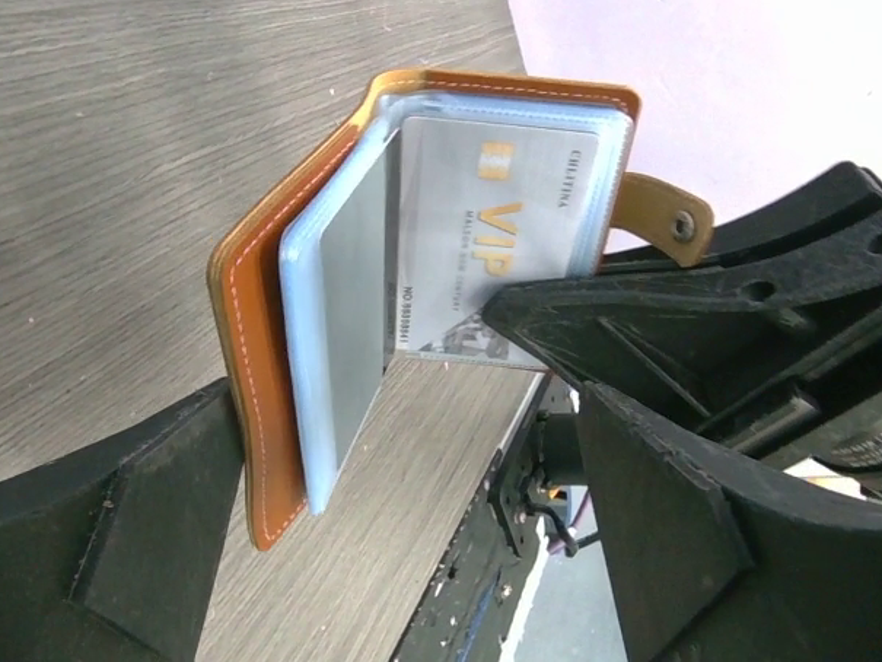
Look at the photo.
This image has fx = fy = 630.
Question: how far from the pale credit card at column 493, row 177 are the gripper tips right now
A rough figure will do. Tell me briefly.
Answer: approx 7 centimetres

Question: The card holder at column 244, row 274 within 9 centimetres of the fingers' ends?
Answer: yes

